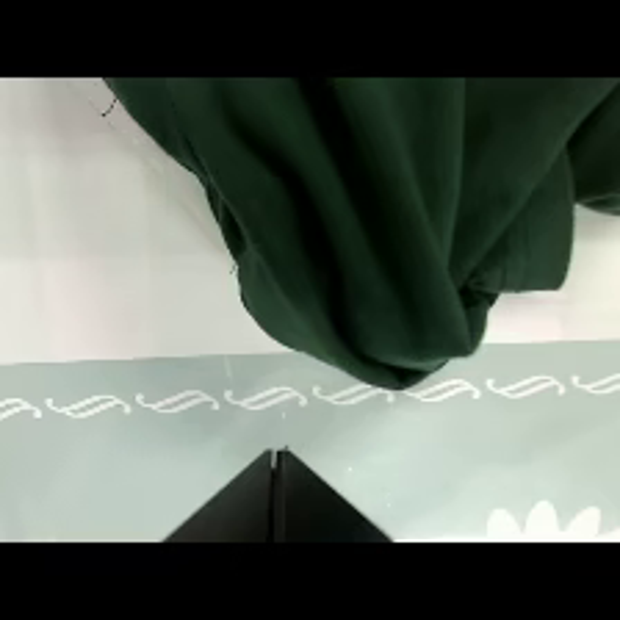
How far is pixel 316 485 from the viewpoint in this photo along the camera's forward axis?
16.4cm

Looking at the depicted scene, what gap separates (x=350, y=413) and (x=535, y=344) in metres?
0.084

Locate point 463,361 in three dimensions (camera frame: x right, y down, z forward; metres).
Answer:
(0.083, 0.007, 0.271)

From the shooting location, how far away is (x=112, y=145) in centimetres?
24.2

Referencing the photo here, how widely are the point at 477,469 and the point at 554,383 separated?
1.99 inches

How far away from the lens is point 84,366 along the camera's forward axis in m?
0.266

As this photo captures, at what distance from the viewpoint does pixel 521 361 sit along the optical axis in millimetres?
273

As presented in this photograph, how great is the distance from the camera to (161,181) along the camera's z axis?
246mm

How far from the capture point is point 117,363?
267mm

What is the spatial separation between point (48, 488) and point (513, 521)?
0.694 ft

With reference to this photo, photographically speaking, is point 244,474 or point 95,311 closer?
point 244,474

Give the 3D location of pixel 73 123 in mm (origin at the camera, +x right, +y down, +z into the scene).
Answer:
(-74, -83, 239)

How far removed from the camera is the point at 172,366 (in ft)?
0.879

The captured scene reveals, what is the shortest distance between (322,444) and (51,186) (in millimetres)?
154

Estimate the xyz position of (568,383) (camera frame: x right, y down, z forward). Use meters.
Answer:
(0.130, 0.017, 0.276)

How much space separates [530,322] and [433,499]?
0.295ft

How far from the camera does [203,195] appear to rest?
24.9 cm

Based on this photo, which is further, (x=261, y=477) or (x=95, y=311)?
(x=95, y=311)

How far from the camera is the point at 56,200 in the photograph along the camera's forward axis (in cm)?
24.7

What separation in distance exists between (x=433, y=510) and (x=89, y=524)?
15.6 cm
